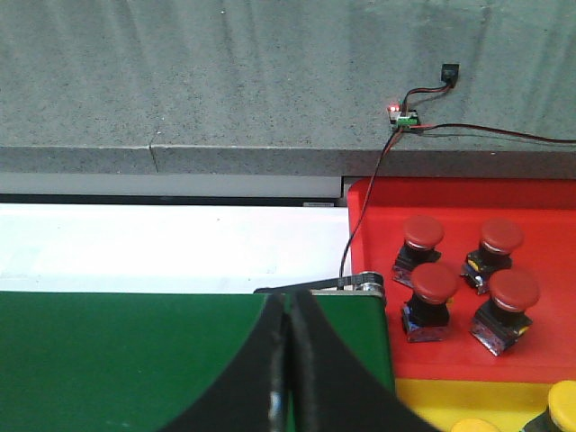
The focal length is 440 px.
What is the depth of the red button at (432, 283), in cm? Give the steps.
Physical size ≈ 3.6 cm
Opposite edges: (412, 283), (456, 283)
Size in pixels = 456 - 412 = 44 px
Depth = focal length * physical size / size in pixels = 440 * 3.6 / 44 = 36.0 cm
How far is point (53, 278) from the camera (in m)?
0.49
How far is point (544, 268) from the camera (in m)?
0.47
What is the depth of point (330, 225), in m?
0.54
